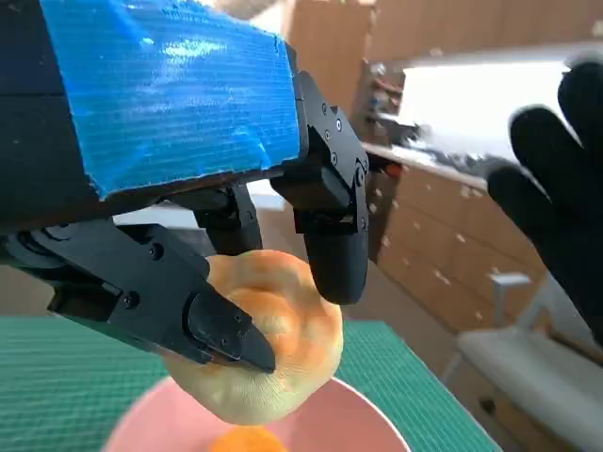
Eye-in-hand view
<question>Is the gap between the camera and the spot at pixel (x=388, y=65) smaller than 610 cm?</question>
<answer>Yes</answer>
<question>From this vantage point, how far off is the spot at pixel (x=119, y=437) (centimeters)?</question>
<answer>21.6 cm</answer>
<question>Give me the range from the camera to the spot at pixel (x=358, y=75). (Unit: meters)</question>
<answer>3.235 m</answer>
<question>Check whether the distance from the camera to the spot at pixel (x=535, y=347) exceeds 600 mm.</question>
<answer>Yes</answer>
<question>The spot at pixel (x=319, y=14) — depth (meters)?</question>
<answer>3.254 m</answer>
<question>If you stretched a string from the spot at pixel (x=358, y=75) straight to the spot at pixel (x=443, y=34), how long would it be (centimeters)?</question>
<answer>99.6 cm</answer>
